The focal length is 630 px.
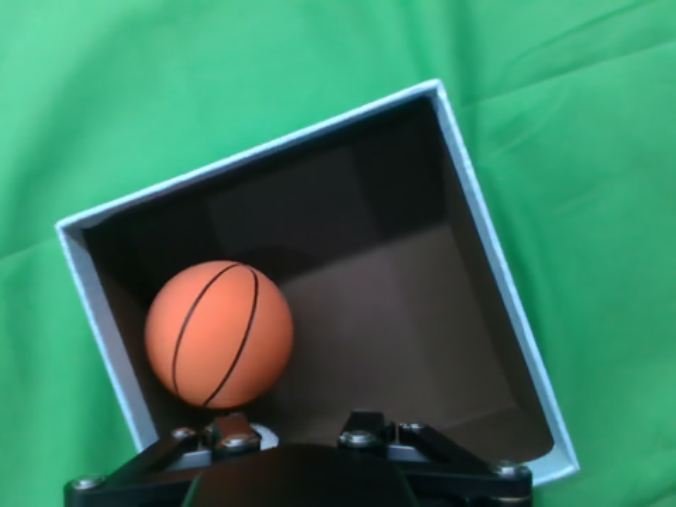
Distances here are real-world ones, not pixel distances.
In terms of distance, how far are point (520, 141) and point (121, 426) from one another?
231 mm

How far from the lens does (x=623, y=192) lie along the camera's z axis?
0.305 meters

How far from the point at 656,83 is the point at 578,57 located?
0.039 metres

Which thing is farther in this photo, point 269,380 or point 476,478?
point 269,380

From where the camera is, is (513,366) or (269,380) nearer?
(269,380)

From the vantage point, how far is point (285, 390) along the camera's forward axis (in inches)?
11.76

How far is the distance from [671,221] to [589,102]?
0.068 m

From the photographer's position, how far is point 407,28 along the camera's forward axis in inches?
11.73

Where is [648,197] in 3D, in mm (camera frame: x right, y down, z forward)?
(145, -26, 306)

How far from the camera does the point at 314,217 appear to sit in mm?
296

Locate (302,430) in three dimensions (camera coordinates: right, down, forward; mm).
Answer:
(-17, 83, 299)

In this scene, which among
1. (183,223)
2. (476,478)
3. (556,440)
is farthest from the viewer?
(183,223)

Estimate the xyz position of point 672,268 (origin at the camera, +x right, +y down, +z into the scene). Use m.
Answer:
(0.156, 0.007, 0.307)

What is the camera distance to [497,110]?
30.1cm

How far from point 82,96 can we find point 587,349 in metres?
0.266

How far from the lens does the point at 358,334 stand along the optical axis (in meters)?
0.299

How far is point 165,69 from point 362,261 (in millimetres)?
129

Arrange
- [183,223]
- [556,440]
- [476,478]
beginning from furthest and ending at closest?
[183,223], [556,440], [476,478]

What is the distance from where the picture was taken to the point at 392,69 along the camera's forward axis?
0.299 m

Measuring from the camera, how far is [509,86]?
301mm

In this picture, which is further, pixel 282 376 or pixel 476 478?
pixel 282 376

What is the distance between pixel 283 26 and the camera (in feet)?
0.971

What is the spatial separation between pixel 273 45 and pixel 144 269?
12.1cm
